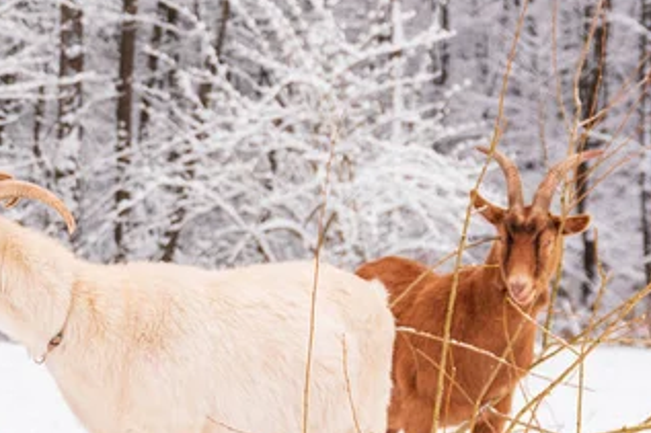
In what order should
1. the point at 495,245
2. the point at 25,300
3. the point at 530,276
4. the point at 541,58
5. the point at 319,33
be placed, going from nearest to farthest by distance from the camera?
the point at 25,300 → the point at 530,276 → the point at 495,245 → the point at 319,33 → the point at 541,58

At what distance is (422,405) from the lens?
16.7ft

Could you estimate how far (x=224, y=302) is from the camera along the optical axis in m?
3.66

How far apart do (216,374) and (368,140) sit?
628 cm

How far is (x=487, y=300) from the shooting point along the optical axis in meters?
5.07

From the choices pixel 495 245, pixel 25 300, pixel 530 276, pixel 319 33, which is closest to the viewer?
pixel 25 300

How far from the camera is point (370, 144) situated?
1115cm

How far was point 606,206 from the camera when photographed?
20131 millimetres

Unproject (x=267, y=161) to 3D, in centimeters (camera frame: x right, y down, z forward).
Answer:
(-63, -61, 1063)

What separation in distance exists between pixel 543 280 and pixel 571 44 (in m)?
17.6

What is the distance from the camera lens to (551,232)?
15.3 feet

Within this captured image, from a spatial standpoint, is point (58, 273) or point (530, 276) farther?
point (530, 276)

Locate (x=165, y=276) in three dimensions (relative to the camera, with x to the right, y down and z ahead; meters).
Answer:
(-0.62, 0.23, 3.71)

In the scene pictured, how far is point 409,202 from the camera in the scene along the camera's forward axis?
377 inches

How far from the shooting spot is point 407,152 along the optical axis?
9816 mm

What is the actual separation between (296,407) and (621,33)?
20086mm

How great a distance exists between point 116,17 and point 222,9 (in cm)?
663

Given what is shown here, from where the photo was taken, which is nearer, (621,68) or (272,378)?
(272,378)

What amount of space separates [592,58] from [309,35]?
40.3 feet

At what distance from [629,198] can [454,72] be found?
5.43 m

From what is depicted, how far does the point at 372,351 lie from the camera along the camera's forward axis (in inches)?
159

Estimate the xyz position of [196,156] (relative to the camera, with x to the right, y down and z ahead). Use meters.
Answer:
(-1.41, -0.65, 10.50)

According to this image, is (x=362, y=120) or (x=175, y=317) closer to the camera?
(x=175, y=317)
